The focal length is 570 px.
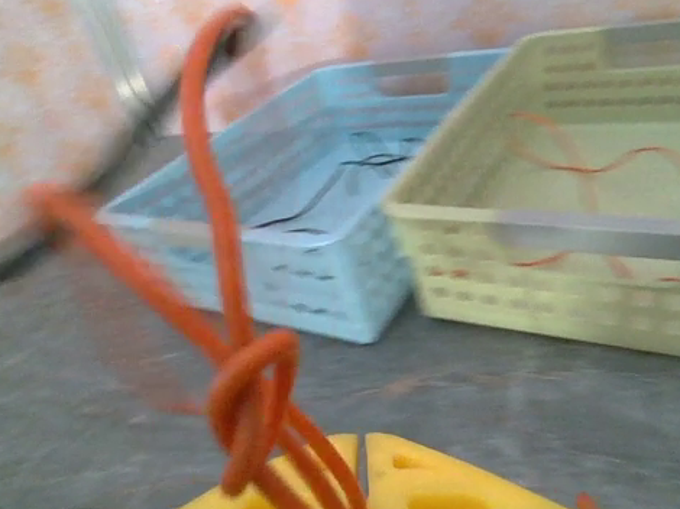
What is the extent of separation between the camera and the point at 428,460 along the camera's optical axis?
80 mm

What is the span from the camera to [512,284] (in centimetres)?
28.2

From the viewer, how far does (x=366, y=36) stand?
0.58 metres

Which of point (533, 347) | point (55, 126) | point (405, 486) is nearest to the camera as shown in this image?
point (405, 486)

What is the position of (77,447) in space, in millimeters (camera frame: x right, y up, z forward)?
(-152, -112, 333)

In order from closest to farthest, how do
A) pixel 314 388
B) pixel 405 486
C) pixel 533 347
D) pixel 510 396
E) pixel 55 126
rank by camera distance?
pixel 405 486
pixel 510 396
pixel 533 347
pixel 314 388
pixel 55 126

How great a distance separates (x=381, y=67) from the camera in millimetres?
532

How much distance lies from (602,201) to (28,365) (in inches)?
16.79

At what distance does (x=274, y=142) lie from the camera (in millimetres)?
525

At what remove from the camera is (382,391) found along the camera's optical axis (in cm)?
30.2

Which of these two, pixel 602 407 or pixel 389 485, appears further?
pixel 602 407

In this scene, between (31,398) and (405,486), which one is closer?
(405,486)

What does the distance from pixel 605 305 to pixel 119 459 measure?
267mm

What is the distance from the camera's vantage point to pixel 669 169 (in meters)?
0.39

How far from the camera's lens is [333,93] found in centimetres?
57.1

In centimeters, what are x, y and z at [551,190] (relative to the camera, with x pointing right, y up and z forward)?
(15.6, 4.7, 40.9)

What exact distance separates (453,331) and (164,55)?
0.60m

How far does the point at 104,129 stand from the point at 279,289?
555 mm

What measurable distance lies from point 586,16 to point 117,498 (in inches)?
19.11

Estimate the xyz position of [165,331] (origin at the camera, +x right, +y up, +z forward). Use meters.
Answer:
(-0.123, -0.055, 0.406)

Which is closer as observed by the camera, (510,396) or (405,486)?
(405,486)

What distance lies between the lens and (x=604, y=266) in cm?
25.1

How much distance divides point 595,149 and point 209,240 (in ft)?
1.02
